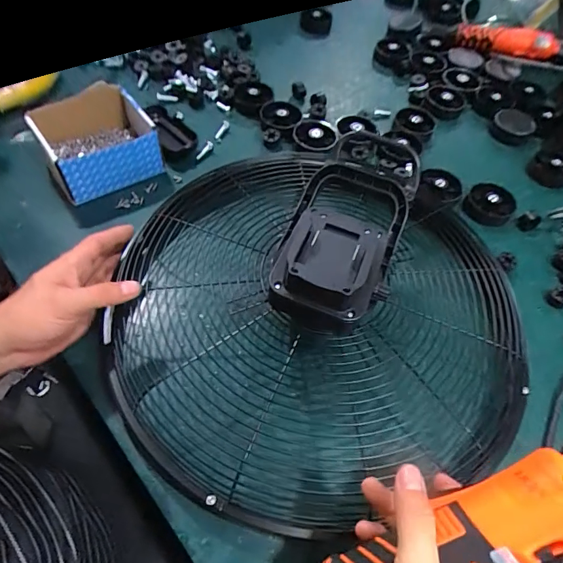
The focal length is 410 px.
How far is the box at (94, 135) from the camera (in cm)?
55.1
